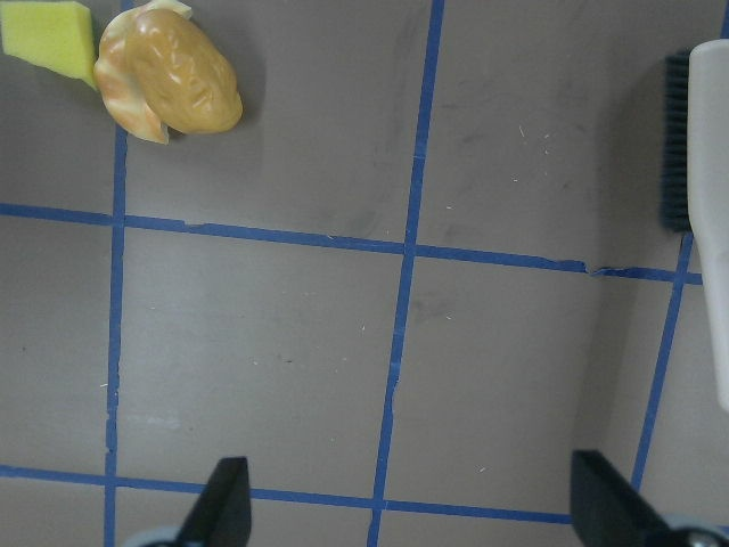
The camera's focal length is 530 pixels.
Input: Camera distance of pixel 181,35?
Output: around 14.4 inches
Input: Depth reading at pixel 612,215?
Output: around 17.5 inches
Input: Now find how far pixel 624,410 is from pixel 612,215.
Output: around 7.0 inches
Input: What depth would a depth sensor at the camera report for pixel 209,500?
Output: around 4.8 inches
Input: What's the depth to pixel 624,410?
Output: around 18.8 inches
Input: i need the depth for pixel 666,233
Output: around 17.7 inches
